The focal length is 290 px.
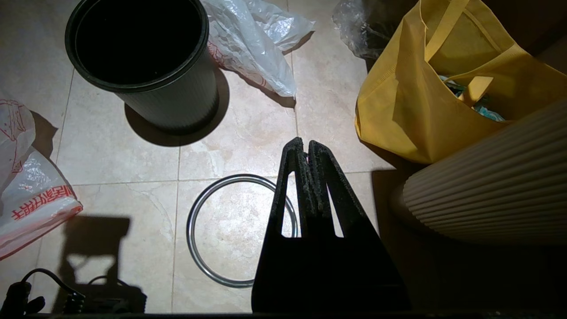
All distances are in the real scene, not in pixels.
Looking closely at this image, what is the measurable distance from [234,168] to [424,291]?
536 millimetres

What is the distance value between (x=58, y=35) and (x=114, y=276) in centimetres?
70.2

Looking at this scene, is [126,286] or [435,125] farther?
[126,286]

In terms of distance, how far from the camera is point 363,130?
28.54 inches

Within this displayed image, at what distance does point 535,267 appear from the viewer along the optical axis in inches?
26.69

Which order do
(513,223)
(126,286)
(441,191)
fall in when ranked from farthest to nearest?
(126,286), (441,191), (513,223)

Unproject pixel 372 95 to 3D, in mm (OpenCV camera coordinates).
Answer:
(211, -155, 676)

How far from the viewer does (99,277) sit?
0.635 meters

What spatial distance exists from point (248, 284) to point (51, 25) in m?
0.924

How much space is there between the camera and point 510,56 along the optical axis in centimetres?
43.1

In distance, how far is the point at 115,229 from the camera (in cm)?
66.6

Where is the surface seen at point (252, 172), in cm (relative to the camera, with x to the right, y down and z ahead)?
(-8.1, 2.8, 72.0)

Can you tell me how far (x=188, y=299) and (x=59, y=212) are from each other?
35.8cm

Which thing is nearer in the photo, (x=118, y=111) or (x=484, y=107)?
(x=484, y=107)

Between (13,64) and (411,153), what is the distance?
42.71 inches

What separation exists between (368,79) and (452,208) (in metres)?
0.356

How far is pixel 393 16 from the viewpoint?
0.774 m

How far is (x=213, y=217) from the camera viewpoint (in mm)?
681

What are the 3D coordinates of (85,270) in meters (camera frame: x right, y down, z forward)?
(-0.451, 0.247, 0.638)

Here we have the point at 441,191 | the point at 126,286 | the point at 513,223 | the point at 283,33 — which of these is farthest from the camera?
the point at 283,33

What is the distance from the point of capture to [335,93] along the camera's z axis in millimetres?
786

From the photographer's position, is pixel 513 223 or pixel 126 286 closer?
pixel 513 223

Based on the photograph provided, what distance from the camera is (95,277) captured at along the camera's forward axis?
2.083ft
